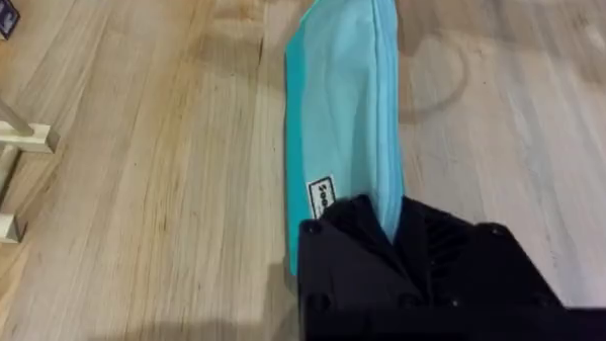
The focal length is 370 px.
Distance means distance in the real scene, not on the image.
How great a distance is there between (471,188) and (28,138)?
1.079ft

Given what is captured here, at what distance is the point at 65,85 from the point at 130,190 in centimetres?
11.0

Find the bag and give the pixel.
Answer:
(341, 103)

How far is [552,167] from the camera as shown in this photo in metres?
0.313

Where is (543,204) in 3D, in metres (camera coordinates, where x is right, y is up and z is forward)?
(0.190, -0.027, 0.296)

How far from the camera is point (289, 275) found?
24.7cm

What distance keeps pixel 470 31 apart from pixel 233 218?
299 millimetres

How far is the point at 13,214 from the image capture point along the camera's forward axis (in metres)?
0.242

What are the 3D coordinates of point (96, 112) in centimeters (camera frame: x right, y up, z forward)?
(-16.1, 4.5, 28.3)

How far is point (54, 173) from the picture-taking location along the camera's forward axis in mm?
258

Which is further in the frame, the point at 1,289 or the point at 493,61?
the point at 493,61

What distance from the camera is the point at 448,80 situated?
342 millimetres

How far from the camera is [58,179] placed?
256 millimetres

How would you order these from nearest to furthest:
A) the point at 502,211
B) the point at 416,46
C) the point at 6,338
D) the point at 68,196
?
the point at 6,338, the point at 68,196, the point at 502,211, the point at 416,46

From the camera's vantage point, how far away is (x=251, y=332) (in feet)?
0.752

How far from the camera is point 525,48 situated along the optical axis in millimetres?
374

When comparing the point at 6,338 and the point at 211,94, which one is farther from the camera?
the point at 211,94

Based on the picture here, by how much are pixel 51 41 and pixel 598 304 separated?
47.1cm
